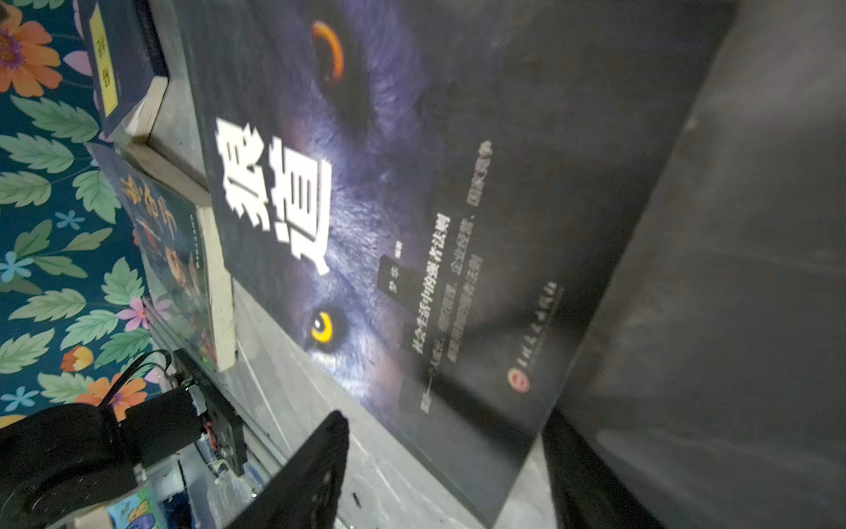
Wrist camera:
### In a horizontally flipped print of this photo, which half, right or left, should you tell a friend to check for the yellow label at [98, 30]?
right

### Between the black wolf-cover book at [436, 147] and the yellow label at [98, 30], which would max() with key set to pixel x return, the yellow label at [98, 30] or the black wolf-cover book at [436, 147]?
the black wolf-cover book

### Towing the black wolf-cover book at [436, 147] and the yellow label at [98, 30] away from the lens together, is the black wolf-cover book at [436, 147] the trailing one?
yes

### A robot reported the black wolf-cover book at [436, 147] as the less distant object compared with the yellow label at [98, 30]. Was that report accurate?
yes

